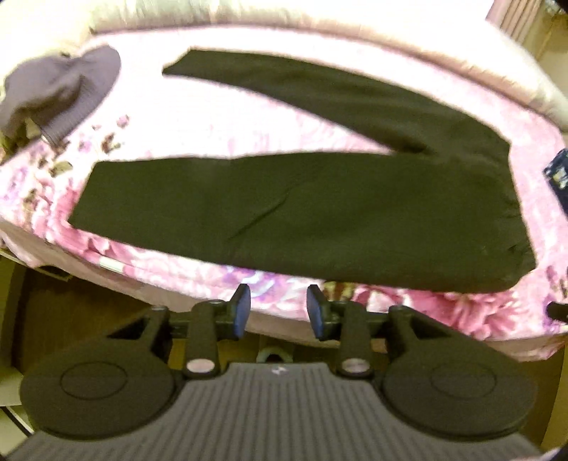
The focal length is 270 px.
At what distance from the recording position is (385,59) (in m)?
0.587

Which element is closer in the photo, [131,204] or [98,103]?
[131,204]

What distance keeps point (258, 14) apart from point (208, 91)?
33.9cm

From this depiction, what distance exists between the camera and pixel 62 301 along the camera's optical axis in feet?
2.651

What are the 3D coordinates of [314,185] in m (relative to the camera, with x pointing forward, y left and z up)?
(0.392, -0.056, 0.060)

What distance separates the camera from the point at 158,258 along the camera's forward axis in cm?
35.3

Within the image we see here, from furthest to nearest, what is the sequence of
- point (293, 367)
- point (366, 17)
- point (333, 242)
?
point (366, 17), point (333, 242), point (293, 367)

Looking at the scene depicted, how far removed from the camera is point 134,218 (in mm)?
375

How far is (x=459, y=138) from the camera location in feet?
1.404

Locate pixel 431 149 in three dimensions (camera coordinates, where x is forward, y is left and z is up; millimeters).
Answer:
(409, -281, 139)

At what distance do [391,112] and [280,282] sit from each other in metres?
0.389

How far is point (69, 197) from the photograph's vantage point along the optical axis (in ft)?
1.272

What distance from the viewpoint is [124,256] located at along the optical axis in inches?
14.03

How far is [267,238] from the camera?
0.361 m

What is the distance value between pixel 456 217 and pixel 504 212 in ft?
0.421

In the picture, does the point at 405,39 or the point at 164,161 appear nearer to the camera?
the point at 164,161

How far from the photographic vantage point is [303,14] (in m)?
0.564

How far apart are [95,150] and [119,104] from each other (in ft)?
0.480

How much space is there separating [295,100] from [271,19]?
14.02 inches

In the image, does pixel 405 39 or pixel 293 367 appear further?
pixel 405 39

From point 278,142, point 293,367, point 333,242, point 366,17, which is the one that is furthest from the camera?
point 366,17

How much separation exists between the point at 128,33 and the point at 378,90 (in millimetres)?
819

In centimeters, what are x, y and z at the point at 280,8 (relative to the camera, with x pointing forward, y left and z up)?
(56.1, -0.9, 62.2)
